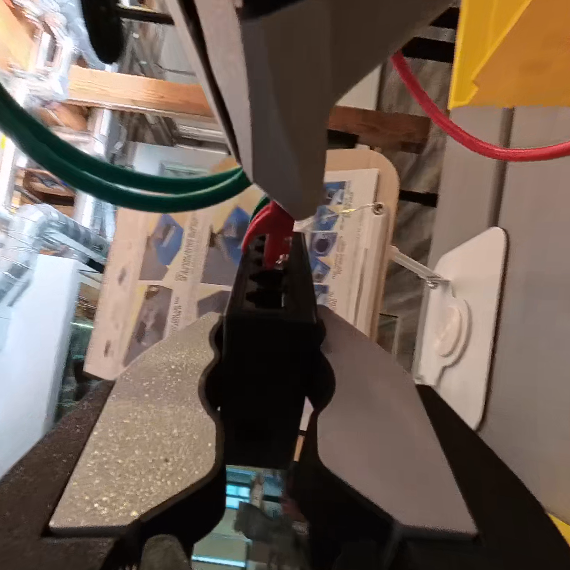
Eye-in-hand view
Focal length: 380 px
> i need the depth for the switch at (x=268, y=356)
98 mm
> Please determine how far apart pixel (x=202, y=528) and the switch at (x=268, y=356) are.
43 mm
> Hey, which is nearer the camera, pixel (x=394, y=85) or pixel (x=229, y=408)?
pixel (x=229, y=408)
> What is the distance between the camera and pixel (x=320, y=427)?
78 mm
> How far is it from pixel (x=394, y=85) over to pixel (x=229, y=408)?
5158 mm
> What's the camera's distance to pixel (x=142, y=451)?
69 mm
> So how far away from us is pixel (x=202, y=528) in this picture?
67 mm
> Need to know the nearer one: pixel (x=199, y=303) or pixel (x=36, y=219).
pixel (x=199, y=303)
